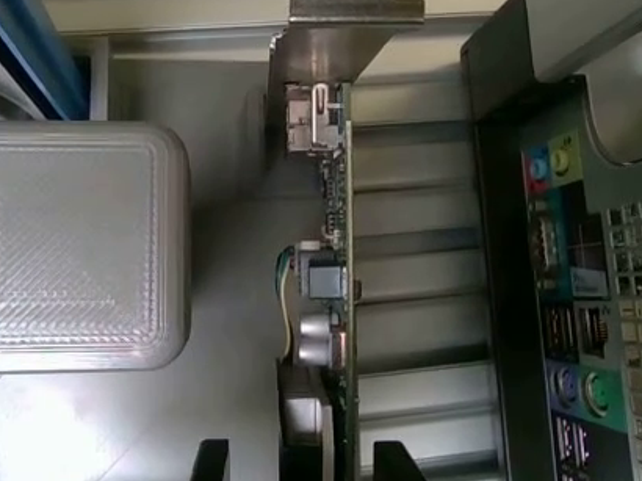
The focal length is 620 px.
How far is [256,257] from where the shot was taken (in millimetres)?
209

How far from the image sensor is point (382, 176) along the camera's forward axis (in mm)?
225

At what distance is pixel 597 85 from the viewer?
0.179 metres

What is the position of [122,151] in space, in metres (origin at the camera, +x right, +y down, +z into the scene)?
(-0.022, -0.010, 0.066)

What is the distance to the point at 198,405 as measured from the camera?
20.1 centimetres

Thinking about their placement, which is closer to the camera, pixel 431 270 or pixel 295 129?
pixel 295 129

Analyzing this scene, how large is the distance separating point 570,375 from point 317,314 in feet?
0.333

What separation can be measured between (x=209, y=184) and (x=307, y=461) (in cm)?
10.9

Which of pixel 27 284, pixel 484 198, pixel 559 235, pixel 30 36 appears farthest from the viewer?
pixel 484 198

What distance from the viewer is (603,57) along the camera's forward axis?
0.574ft

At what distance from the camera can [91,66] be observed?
16.6 centimetres

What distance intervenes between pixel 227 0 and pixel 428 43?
76 mm

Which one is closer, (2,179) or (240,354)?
(2,179)

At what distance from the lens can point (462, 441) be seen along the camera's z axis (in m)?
0.222

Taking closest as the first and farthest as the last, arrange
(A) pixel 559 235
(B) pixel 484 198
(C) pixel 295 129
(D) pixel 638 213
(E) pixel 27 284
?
(E) pixel 27 284
(C) pixel 295 129
(D) pixel 638 213
(A) pixel 559 235
(B) pixel 484 198

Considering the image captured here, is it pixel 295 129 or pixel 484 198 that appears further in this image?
pixel 484 198

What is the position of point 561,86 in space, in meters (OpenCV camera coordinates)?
(0.068, -0.044, 0.182)

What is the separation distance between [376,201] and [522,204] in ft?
0.160

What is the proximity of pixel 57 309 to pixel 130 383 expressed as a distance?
144mm

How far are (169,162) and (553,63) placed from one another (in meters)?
0.136

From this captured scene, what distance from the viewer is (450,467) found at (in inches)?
8.70

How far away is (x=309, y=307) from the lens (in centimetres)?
13.9

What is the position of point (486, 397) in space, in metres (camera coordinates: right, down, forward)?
(0.058, 0.055, 0.225)
